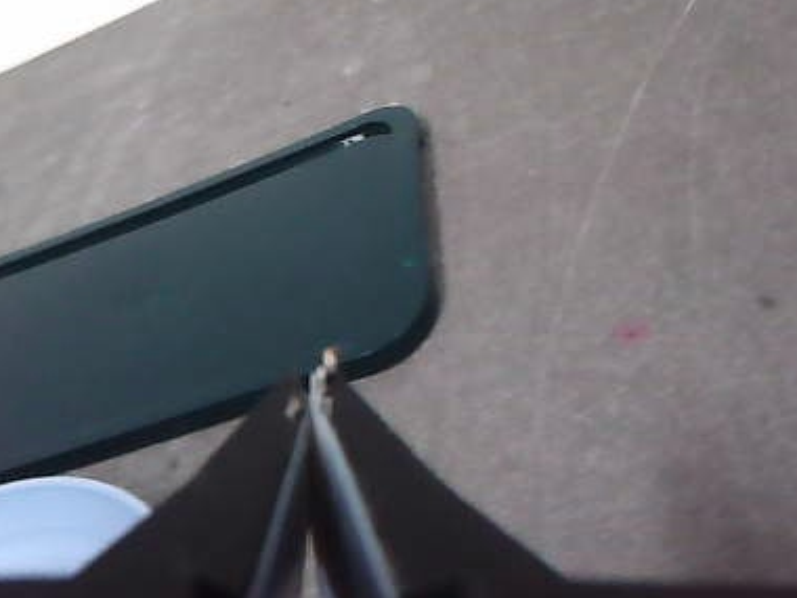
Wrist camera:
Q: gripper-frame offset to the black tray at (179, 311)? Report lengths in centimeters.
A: left by 5.4 cm / down by 10.7 cm / forward by 24.4 cm
